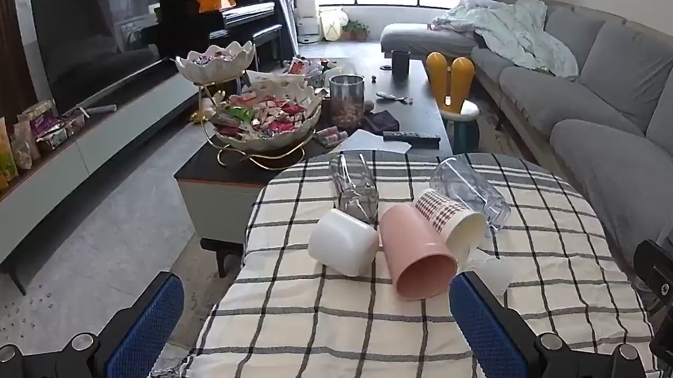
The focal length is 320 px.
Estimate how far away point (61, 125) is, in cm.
112.6
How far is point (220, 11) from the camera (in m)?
2.04
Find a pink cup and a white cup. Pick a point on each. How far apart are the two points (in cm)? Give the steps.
Pink cup: pixel (431, 272), depth ≈ 34.2 cm
White cup: pixel (341, 242), depth ≈ 35.1 cm
Difference in the image plane ≈ 11.0 cm
Depth difference = 35.1 - 34.2 = 0.9 cm
Straight-line distance = √(difference in the image plane² + depth difference²) = √(11.0² + 0.9²) = 11.0 cm
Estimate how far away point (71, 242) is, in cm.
114.8
